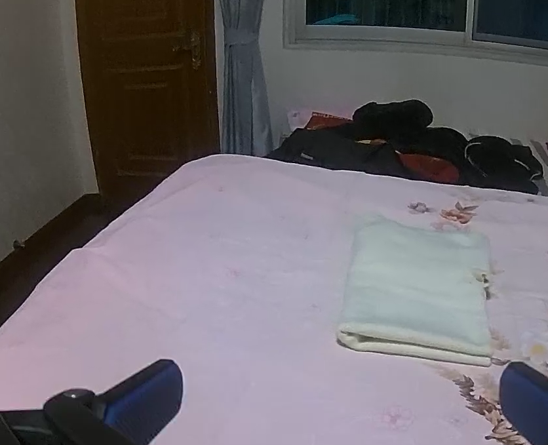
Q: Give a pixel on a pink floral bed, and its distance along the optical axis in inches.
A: 238,277, 27.6 inches
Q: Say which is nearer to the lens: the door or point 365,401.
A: point 365,401
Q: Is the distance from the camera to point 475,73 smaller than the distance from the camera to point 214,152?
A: Yes
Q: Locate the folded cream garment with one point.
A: 418,297
